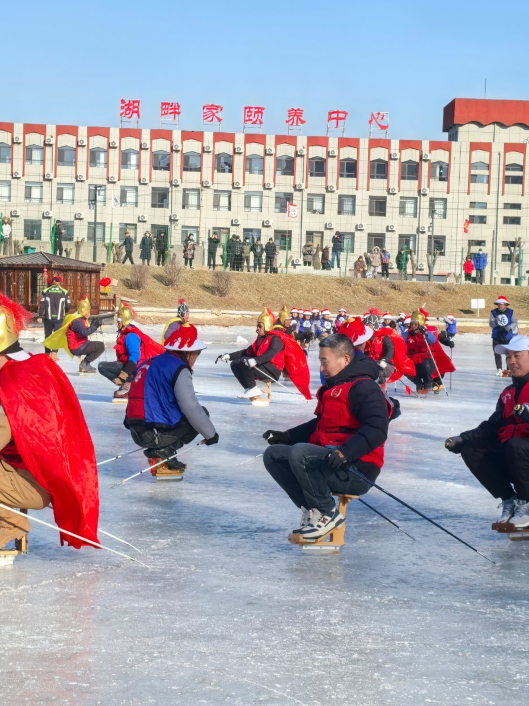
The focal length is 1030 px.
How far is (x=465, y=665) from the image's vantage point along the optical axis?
13.4 ft

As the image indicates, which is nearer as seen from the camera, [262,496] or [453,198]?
[262,496]

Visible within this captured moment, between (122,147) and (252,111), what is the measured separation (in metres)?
8.64

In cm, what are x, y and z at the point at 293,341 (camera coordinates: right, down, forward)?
(41, -16, 1459)

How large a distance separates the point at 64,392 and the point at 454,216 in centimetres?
6305

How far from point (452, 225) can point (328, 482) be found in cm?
6215

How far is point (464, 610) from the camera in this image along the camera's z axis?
15.9 ft

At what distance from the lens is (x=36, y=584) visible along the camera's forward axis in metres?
5.13

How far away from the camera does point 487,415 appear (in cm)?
1345

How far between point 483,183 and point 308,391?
183ft

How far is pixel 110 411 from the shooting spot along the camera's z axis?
12518mm

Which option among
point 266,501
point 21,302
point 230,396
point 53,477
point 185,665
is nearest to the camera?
point 185,665

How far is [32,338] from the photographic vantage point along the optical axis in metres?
26.7

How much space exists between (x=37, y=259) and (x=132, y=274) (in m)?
11.0

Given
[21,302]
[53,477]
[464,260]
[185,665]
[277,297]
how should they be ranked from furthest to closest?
[464,260] → [277,297] → [21,302] → [53,477] → [185,665]

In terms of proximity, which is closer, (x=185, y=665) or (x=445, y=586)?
(x=185, y=665)

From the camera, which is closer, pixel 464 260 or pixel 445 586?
pixel 445 586

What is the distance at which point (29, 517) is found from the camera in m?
5.41

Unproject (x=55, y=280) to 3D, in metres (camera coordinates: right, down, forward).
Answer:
(-4.80, -1.66, 23.59)

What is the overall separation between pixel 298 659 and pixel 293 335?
74.9ft

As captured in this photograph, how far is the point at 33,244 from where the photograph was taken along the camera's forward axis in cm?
5388

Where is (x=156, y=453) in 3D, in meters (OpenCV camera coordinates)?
(-0.87, 0.81, 8.30)

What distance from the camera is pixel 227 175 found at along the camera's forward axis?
65700 millimetres
